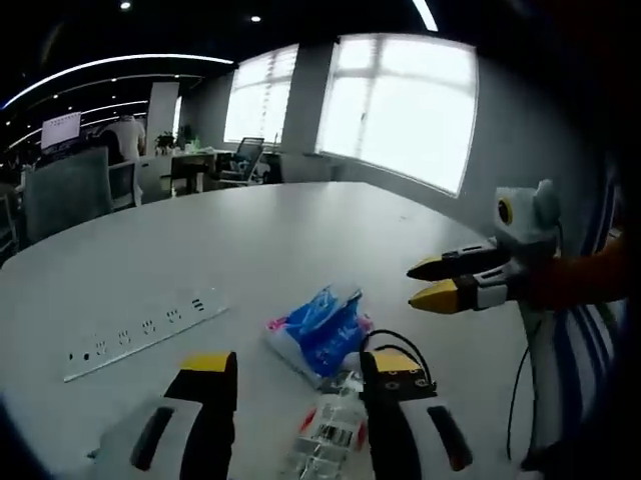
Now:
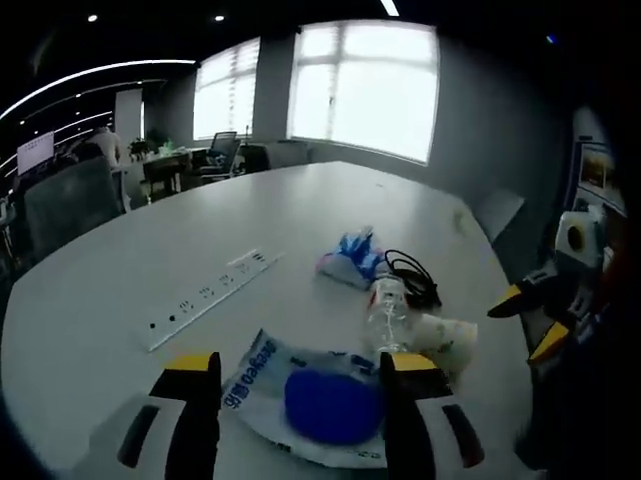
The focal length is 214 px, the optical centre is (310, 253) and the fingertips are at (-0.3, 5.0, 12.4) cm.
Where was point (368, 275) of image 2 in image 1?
[328, 368]
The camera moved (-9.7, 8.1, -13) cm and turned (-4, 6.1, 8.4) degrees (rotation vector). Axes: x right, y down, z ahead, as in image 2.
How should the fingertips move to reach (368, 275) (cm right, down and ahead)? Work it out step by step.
In image 1: (328, 368)
Lens distortion: too large to triangulate
Depth ~ 35.0 cm
Right of the camera ~ 9.7 cm
Down from the camera ~ 3.7 cm
From the fingertips = (right, down, depth) - fingertips = (9.7, 3.7, 35.0) - (-0.3, 5.0, 12.4) = (10.0, -1.3, 22.6) cm
Between the fingers? no
